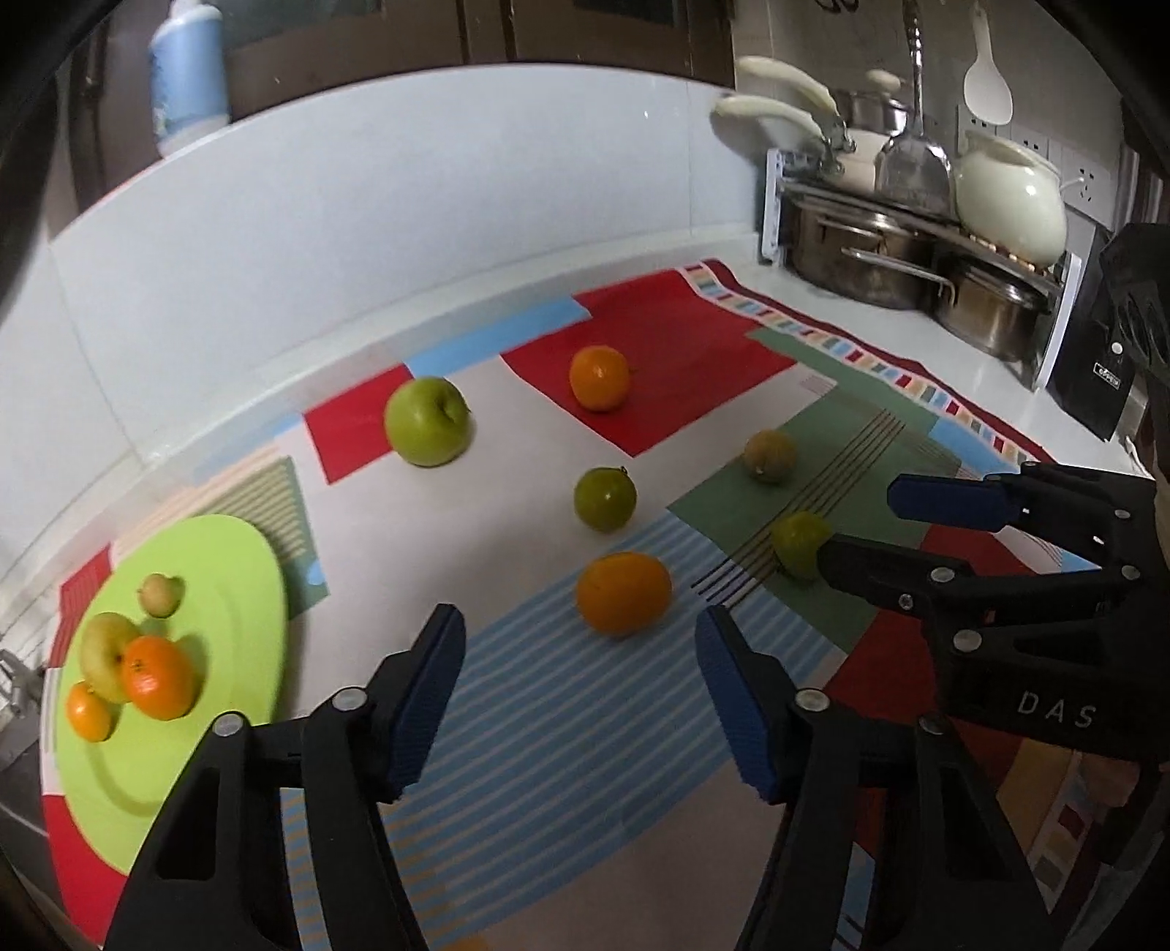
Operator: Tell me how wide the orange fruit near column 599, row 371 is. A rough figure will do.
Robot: 4 centimetres
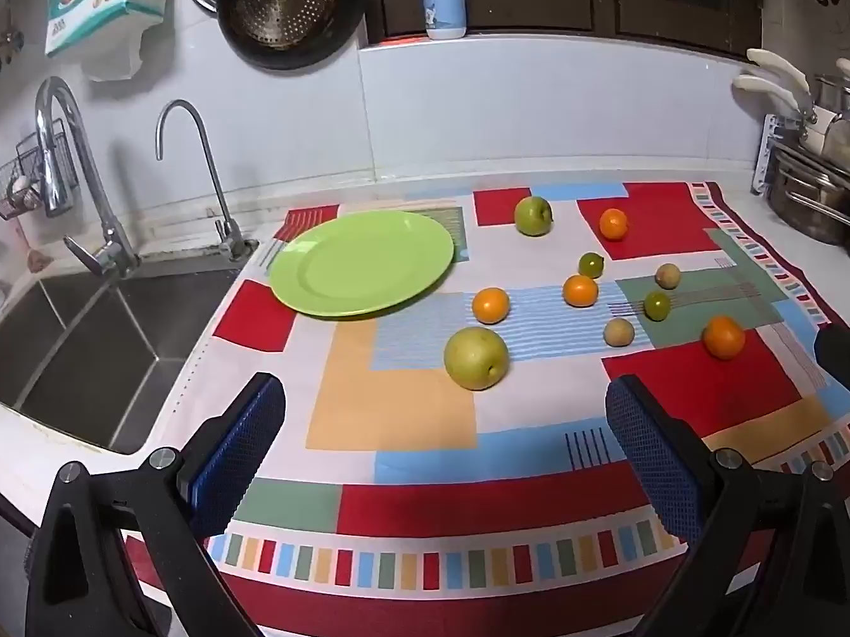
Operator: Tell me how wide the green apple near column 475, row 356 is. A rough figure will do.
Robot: 5 centimetres
